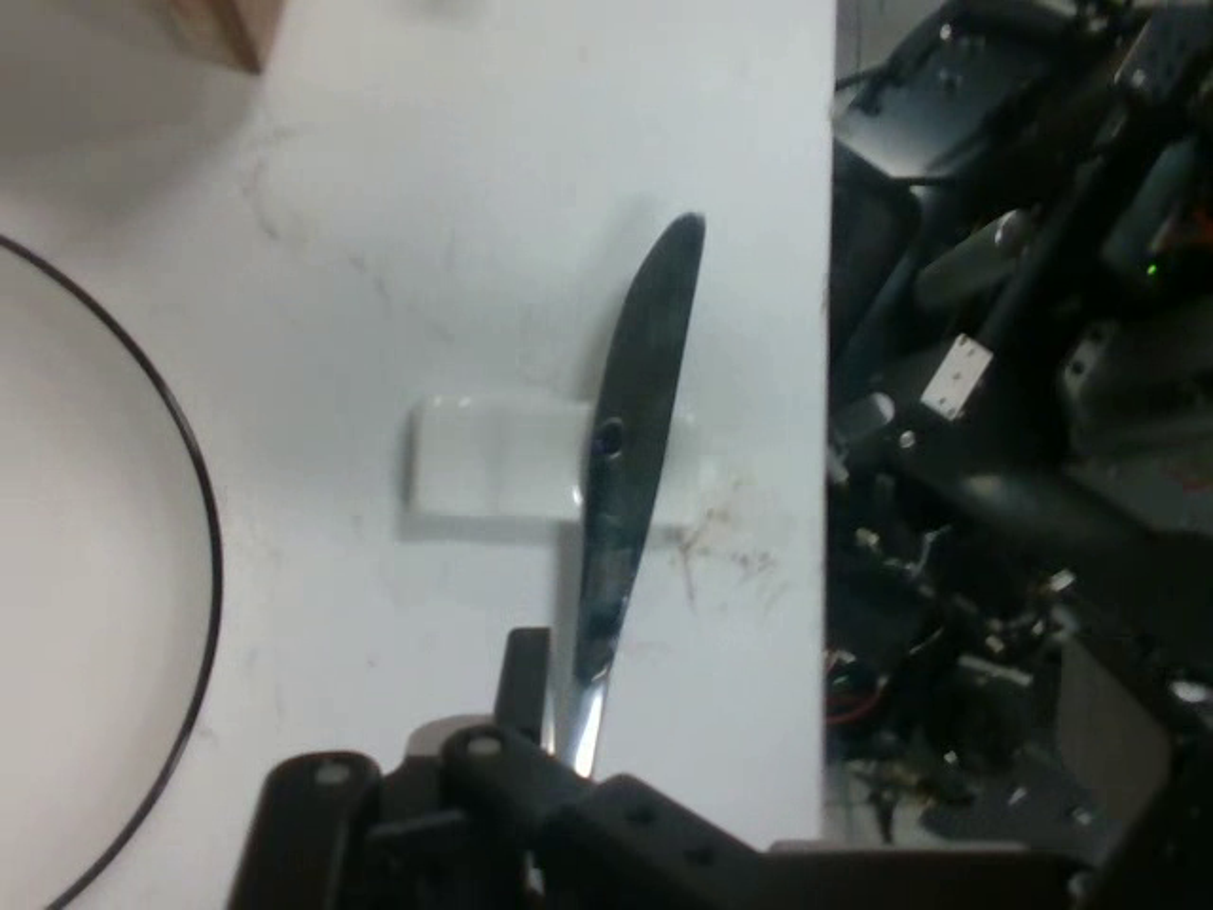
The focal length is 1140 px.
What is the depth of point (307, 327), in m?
0.288
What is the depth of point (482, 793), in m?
0.120
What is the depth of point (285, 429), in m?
0.284
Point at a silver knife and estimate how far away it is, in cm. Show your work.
Position in the image: (633, 412)
Edges: (585, 485), (653, 498)
Size in the image = sqrt((653 - 585)^2 + (498 - 485)^2) = 69 px
Actual size ≈ 1.7 cm
Distance = focal length * actual size / size in the image = 1140 * 1.7 / 69 = 28.1 cm
